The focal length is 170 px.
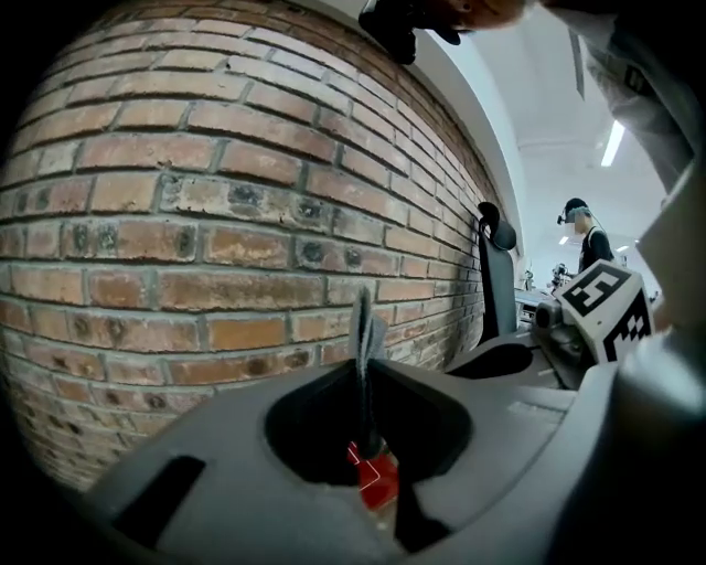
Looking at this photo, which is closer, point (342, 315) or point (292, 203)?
point (292, 203)

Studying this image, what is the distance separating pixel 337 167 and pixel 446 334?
69.6 cm

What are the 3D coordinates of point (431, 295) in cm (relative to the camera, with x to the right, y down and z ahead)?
(23.2, 5.0, 48.7)

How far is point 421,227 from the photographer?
405 millimetres

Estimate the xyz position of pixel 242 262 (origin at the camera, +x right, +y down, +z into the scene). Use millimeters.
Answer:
(-151, -22, 193)

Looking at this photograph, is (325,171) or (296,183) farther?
(325,171)

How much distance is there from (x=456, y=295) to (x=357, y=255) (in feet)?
1.706

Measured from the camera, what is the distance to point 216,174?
153 mm

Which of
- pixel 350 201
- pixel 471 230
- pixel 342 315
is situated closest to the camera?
pixel 350 201

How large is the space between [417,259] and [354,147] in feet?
0.968

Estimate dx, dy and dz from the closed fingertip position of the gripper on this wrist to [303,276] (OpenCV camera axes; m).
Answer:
(-0.089, -0.058, 0.138)

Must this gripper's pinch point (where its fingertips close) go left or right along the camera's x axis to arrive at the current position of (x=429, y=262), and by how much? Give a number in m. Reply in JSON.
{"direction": "right", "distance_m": 0.200}

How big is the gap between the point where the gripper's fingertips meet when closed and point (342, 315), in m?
0.195

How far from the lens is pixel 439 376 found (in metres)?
0.066

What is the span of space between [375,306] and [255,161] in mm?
329

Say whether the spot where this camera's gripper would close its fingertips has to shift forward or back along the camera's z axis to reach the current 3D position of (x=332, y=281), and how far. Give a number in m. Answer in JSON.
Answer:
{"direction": "forward", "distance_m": 0.169}

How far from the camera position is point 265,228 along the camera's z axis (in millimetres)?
204

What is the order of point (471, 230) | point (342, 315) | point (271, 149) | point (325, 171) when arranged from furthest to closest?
1. point (471, 230)
2. point (342, 315)
3. point (325, 171)
4. point (271, 149)

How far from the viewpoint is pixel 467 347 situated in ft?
2.997

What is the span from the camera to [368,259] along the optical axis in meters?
0.319

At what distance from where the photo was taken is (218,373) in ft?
0.609

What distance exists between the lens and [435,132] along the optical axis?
15.60 inches

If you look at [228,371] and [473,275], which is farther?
[473,275]

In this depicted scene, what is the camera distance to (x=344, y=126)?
23.9 centimetres

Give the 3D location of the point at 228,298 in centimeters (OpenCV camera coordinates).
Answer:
(-16.9, 2.6, 18.9)

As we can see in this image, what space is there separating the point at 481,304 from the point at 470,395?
1.187 meters

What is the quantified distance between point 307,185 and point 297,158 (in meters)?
0.046
